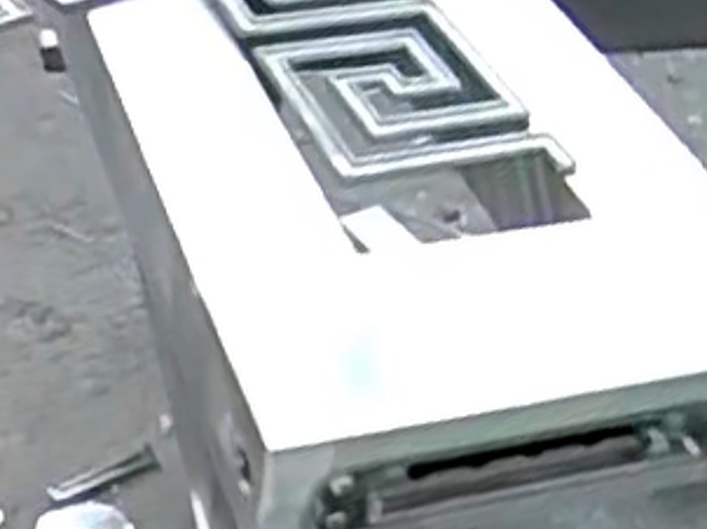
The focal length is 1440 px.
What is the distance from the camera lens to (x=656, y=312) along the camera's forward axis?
3.442ft

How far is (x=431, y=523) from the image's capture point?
0.593 m

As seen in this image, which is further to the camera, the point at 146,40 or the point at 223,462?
the point at 146,40

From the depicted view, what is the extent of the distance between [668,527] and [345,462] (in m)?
0.697

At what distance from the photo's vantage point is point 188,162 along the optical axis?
90.0 centimetres

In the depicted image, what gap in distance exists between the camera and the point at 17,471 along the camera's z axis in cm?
117.6

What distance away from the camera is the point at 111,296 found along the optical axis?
1.332 metres

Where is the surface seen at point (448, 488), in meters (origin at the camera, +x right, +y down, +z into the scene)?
(0.038, 0.090, 0.585)

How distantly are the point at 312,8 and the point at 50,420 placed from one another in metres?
0.551

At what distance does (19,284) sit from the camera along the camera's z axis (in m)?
1.325

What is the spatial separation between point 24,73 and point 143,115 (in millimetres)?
765

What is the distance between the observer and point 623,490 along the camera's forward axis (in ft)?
3.858

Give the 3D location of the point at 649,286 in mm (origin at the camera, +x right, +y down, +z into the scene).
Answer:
(211, 15, 1037)

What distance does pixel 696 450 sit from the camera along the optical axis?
62.8 centimetres

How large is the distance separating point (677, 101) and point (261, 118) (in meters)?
0.954

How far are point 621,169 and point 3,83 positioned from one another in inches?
32.70

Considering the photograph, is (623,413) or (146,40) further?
(146,40)

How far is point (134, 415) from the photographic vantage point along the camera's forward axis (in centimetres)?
120.7

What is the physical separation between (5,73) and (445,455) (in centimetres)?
111.4

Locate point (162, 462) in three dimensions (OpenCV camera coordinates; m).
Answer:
(-0.156, 0.162, 1.180)
